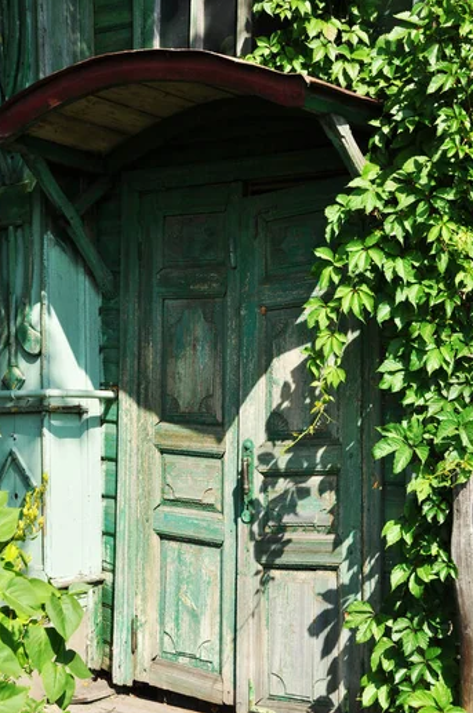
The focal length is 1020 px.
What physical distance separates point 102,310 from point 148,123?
3.40 feet

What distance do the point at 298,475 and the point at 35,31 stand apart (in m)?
2.75

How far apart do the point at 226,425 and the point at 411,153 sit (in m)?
1.63

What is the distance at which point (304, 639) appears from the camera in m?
4.71

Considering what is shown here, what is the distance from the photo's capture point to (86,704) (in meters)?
5.16

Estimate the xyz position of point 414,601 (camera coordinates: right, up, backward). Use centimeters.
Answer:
(73, -101, -415)

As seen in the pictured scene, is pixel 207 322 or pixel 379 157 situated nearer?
pixel 379 157

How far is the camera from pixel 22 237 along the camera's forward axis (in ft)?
18.2

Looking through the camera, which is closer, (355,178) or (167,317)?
(355,178)

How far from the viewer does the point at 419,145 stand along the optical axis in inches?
163

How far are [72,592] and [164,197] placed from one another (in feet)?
9.55

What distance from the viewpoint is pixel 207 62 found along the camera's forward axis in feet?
13.7

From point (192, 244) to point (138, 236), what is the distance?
13.4 inches

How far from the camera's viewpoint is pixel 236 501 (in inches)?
195

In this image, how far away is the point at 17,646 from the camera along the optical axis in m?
2.82

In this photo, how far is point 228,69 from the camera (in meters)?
4.14

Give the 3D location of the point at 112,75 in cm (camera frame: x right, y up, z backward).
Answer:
(-54, 122, -443)

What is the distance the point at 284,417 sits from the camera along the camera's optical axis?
4831mm

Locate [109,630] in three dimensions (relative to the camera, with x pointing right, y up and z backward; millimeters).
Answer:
(-675, -1461, -5393)

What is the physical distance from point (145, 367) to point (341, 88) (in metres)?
1.93

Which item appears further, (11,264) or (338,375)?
(11,264)
